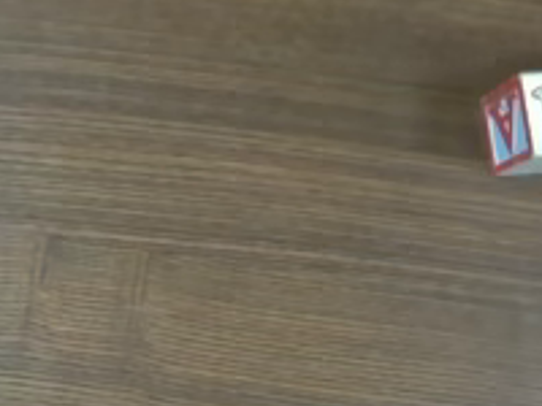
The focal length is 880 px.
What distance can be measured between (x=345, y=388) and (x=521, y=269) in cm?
7.7

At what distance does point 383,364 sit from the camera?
1.051 ft

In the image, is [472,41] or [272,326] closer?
[272,326]

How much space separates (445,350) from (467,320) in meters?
0.013

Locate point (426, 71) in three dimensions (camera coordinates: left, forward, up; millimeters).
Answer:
(-55, 348, 49)

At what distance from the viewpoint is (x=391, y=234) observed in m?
0.331

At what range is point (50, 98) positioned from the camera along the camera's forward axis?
0.313 metres

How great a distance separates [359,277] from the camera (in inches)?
12.80

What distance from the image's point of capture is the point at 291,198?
1.068 feet

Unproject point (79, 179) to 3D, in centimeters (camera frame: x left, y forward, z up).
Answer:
(6.8, 31.0, 0.8)

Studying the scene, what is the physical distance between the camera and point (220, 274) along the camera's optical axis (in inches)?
12.37

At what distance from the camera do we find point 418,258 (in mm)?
331

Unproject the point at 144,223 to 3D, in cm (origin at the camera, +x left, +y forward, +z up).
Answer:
(4.5, 31.2, -0.7)

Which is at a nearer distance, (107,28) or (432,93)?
(107,28)

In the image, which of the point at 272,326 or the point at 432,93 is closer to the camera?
the point at 272,326

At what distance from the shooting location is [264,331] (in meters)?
0.313

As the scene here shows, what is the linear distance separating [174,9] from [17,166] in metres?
0.084

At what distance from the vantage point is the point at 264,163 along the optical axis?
32.6 cm

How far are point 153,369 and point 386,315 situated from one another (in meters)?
0.084

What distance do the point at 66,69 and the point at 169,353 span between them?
11.0 centimetres

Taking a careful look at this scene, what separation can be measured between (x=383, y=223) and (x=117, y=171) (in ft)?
0.317
